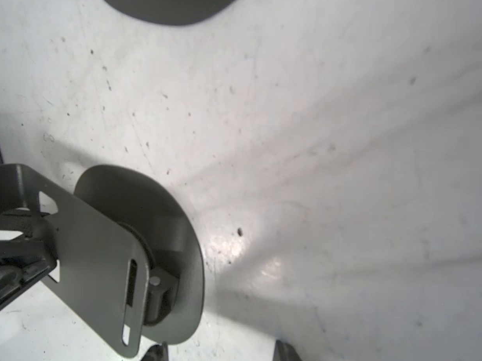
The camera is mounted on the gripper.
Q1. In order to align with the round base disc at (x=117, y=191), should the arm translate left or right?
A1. left

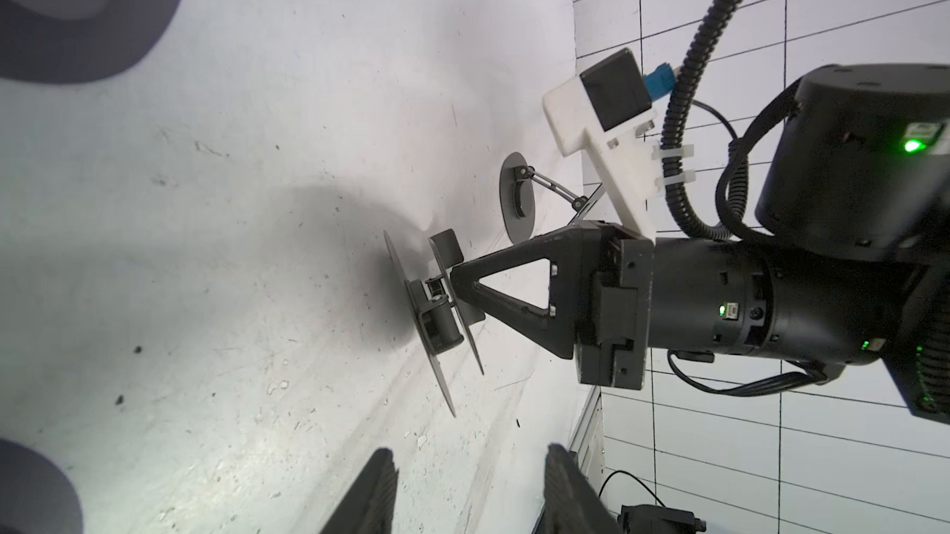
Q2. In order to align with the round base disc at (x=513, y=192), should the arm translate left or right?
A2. right

